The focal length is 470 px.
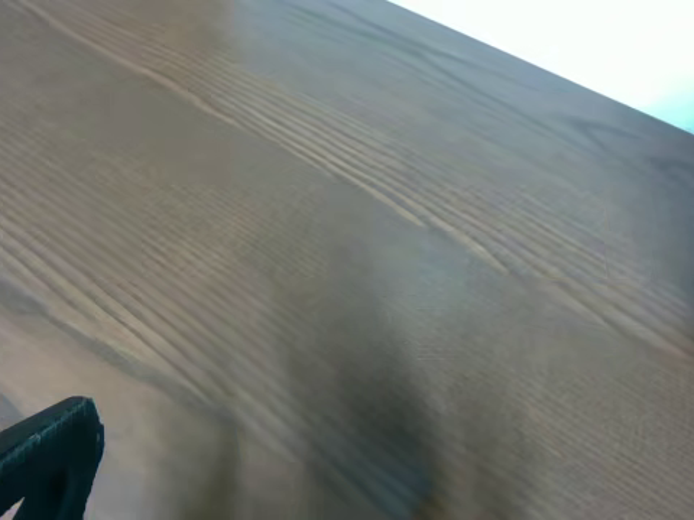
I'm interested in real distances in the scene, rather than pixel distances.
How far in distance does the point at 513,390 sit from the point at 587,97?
1.336 ft

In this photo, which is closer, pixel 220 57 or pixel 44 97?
pixel 44 97

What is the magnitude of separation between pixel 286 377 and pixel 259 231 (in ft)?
0.325

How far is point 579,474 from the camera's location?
0.233m

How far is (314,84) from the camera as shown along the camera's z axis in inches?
16.53

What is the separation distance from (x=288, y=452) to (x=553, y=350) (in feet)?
0.551

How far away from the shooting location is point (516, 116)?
1.519 ft

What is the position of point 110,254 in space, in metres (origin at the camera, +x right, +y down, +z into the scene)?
(-0.132, -0.003, 0.256)

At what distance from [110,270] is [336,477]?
0.158 meters

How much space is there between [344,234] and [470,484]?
0.525 ft

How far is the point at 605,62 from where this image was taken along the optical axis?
527mm

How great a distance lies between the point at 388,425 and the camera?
0.748ft

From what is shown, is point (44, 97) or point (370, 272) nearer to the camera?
point (370, 272)

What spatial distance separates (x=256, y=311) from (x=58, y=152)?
175 millimetres

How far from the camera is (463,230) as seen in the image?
0.334 metres

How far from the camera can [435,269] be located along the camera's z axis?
0.996ft

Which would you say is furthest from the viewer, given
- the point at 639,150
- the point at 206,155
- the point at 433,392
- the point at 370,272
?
the point at 639,150

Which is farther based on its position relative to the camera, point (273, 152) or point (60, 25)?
point (60, 25)

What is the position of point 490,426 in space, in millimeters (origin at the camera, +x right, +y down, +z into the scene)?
(72, 85, 240)

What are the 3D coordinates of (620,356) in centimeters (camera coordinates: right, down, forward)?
(16.7, 5.9, 29.1)

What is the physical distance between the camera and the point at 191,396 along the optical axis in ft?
0.706

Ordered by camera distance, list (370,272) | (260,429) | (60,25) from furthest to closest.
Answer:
(60,25) → (370,272) → (260,429)

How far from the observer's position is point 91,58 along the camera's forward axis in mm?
372
